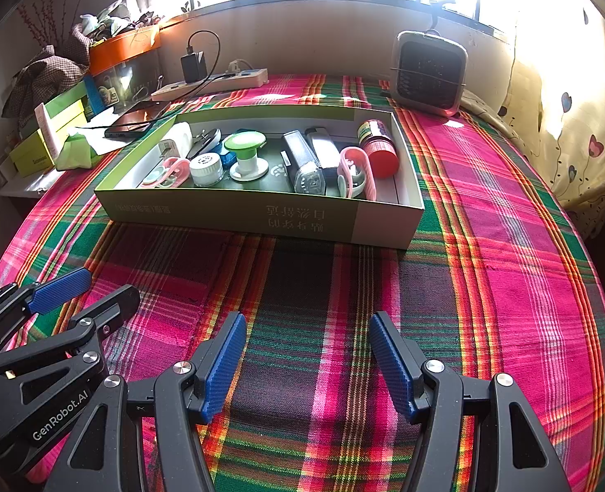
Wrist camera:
Question: Which is closer to the camera if you compare the shiny red-capped bottle at column 378, row 148 and the spot at column 143, row 175?
Answer: The shiny red-capped bottle at column 378, row 148.

Question: Which is closer to the camera if you compare the spot at column 423, row 207 and the spot at column 475, row 135?
Answer: The spot at column 423, row 207.

Question: Which is closer to the camera if you compare the spot at column 190, row 399 and the spot at column 367, row 405?
Answer: The spot at column 190, row 399.

Question: Which is closer to the camera if you compare the spot at column 194, row 364 and the spot at column 454, row 259?
Answer: The spot at column 194, row 364.

Question: Say how far the spot at column 367, row 405 is from the shiny red-capped bottle at column 378, row 148. Measure in cm.
Answer: Around 16.9 centimeters.

